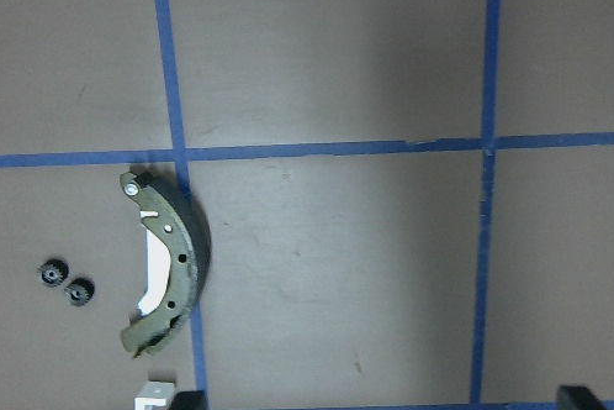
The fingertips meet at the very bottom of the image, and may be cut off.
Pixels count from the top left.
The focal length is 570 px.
[INFO] the small black bearing gear at <52, 272> depth along approach from the fingertips: 30.7 centimeters
[INFO] the small black bearing gear at <52, 272> lateral displacement from the jaws: left 24.7 centimeters
